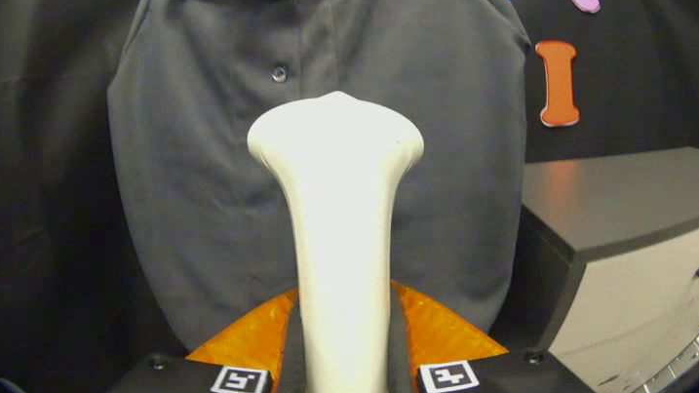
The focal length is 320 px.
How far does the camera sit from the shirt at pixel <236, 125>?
Roughly 28.8 centimetres
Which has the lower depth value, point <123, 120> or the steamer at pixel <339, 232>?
The steamer at pixel <339, 232>
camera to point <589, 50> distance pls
Roughly 76.0 centimetres
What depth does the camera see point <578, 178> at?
Roughly 35.2 centimetres
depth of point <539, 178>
Roughly 37.7 centimetres
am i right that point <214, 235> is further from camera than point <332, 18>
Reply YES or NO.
YES
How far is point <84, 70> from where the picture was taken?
Roughly 57.2 centimetres
